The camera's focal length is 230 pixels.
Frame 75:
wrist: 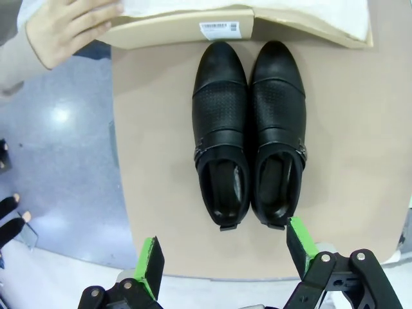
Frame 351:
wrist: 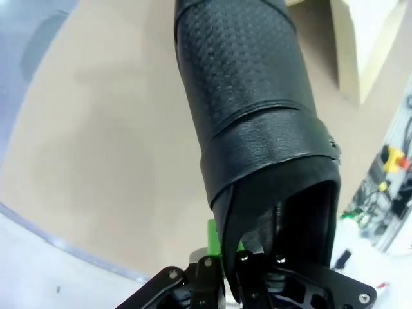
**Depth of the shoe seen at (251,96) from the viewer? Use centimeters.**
9.5 centimetres

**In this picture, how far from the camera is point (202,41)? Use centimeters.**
10.3 centimetres

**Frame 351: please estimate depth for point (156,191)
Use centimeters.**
31.9 centimetres

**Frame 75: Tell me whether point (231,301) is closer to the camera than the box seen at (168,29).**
No

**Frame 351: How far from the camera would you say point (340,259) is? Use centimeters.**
49.2 centimetres

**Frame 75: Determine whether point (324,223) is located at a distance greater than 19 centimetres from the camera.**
Yes

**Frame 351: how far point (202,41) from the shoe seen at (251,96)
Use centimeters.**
3.8 centimetres

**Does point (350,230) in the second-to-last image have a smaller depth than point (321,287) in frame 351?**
No

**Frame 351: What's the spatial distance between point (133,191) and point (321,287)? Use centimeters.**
27.6 centimetres

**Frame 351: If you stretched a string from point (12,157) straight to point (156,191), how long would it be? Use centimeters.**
21.9 centimetres

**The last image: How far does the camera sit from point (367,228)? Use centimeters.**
71.8 centimetres

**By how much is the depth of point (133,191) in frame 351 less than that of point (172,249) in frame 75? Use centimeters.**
14.3 centimetres

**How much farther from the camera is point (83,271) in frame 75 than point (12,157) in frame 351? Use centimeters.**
154.7 centimetres

